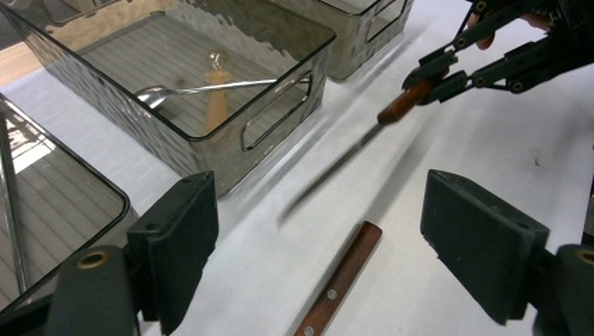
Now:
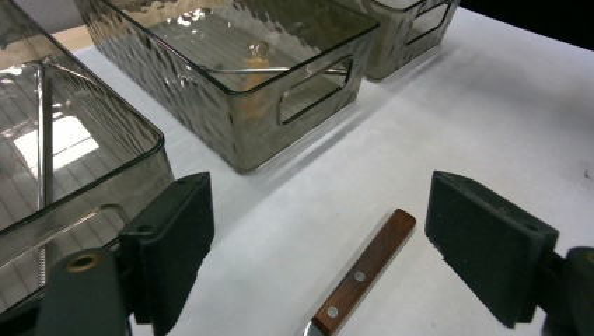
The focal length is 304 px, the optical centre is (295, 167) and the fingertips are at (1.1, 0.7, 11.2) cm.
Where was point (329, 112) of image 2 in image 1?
[295, 124]
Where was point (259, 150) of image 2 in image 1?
[229, 176]
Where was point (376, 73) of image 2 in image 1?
[340, 73]
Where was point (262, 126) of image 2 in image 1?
[228, 156]
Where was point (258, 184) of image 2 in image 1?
[231, 208]
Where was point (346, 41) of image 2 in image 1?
[303, 61]
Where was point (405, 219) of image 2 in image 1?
[372, 231]
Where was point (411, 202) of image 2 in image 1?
[378, 211]
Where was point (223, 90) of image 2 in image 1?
[183, 136]
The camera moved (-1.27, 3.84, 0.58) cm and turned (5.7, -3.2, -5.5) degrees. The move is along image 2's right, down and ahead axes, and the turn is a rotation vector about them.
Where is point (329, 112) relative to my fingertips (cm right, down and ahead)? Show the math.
Match in image 1: (295, 124)
Lens distortion: small
Without the rotation = (295, 124) rotated by (-5.7, 3.2, 5.5) degrees = (315, 155)
Shift in y = 155 - 112 = 43 px
Pixels from centre = 155 - 167 = -12 px
Depth = (focal length * move down - pixels from centre * move ahead) / shift = (304 * 3.84 - (-12) * 0.58) / 43 = (1167.36 - (-6.96)) / 43 = 1174.32 / 43 = 27.3 cm
Right of the camera = (x - centre x) * depth / focal length = (329 - 295) * 27.3 / 304 = 3.1 cm
Down from the camera = (y - centre y) * depth / focal length = (112 - 167) * 27.3 / 304 = -4.9 cm
From the fingertips = (right, down, depth) - fingertips = (3.1, -4.9, 27.3) - (1.1, 0.7, 11.2) = (2.0, -5.6, 16.1) cm
Between the fingers? no
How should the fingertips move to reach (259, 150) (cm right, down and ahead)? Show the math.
Match in image 1: (229, 176)
Lens distortion: small
Without the rotation = (229, 176) rotated by (-5.7, 3.2, 5.5) degrees = (244, 201)
Shift in y = 201 - 150 = 51 px
Pixels from centre = 201 - 167 = 34 px
Depth = (focal length * move down - pixels from centre * move ahead) / shift = (304 * 3.84 - 34 * 0.58) / 51 = (1167.36 - 19.72) / 51 = 1147.64 / 51 = 22.5 cm
Right of the camera = (x - centre x) * depth / focal length = (259 - 295) * 22.5 / 304 = -2.7 cm
Down from the camera = (y - centre y) * depth / focal length = (150 - 167) * 22.5 / 304 = -1.3 cm
From the fingertips = (right, down, depth) - fingertips = (-2.7, -1.3, 22.5) - (1.1, 0.7, 11.2) = (-3.8, -2.0, 11.3) cm
Between the fingers? no
